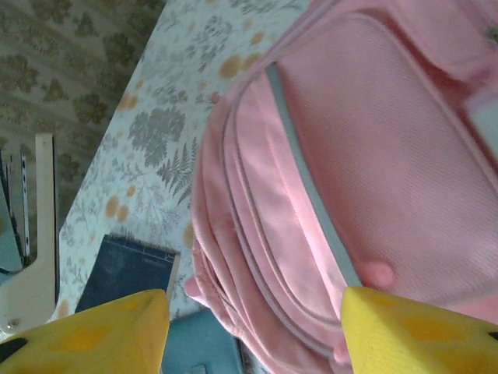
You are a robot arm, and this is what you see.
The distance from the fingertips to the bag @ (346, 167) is 14.0 cm.
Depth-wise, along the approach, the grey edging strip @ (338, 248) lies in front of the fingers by 8.3 cm.
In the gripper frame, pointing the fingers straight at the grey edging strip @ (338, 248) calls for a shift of 5.3 cm to the right and 4.2 cm down.
